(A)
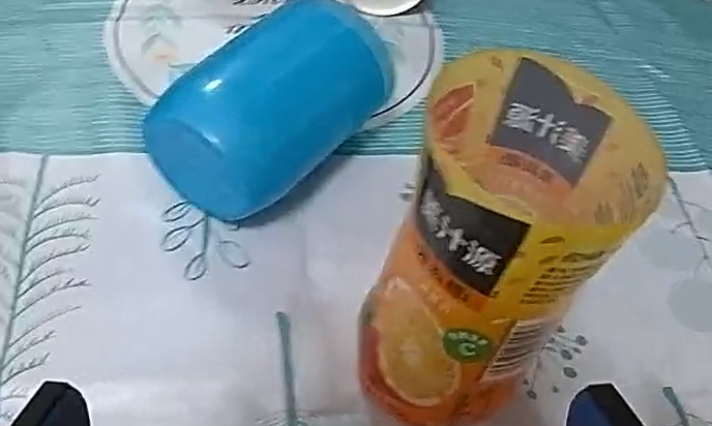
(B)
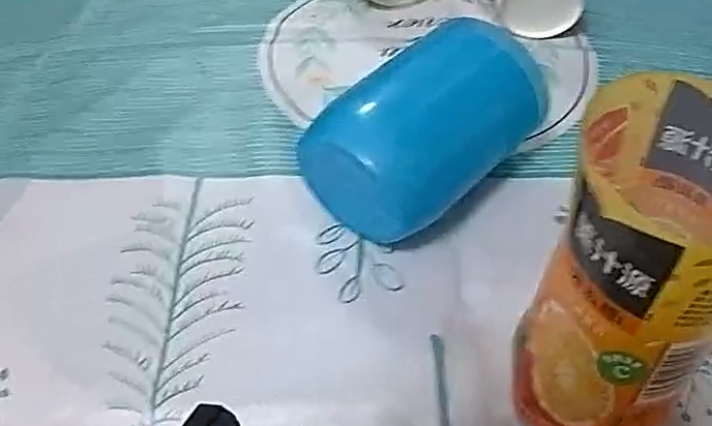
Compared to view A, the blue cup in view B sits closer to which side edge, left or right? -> Right.
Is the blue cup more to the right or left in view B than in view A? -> Right.
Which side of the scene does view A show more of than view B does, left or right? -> Right.
